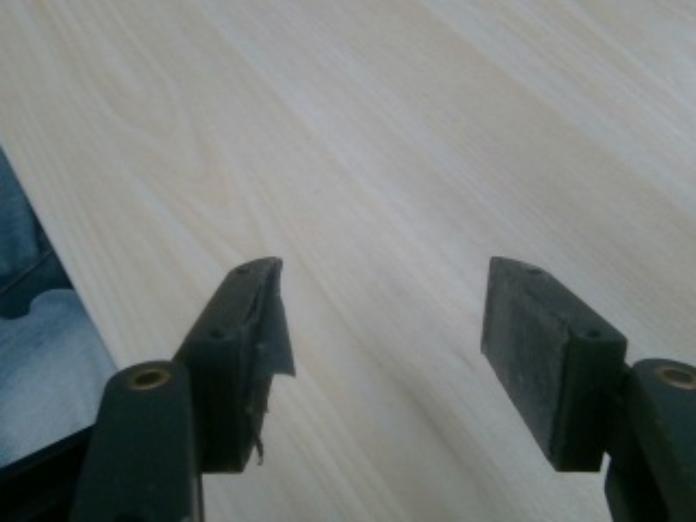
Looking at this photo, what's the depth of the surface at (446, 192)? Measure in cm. I'd estimate 17.9cm.
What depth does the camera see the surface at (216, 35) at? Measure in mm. 218mm, roughly.
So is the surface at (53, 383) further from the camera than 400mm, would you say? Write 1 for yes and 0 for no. 0
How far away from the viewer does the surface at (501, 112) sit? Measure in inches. I'd estimate 7.5in.
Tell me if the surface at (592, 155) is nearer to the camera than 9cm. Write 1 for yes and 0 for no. 0
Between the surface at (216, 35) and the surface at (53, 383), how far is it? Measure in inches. Somewhere around 6.8in.
